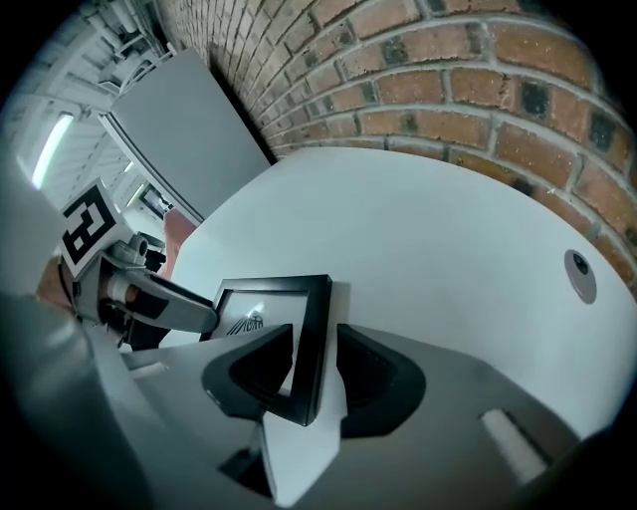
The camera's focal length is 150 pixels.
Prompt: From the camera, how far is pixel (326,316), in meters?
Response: 0.118 meters

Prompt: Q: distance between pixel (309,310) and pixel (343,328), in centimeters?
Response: 3.3 centimeters

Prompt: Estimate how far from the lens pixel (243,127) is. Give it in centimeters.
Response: 58.4 centimeters

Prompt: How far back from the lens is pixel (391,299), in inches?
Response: 4.3 inches

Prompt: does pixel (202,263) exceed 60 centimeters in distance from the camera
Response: nope

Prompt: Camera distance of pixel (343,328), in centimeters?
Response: 10.0 centimeters

